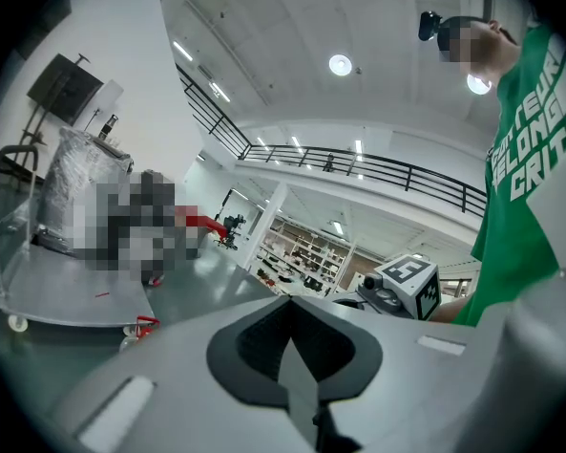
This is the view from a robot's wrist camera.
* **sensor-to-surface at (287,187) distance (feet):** 12
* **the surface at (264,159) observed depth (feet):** 14
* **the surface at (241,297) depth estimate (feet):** 7
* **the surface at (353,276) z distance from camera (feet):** 20
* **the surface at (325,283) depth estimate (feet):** 9
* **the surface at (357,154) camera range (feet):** 10
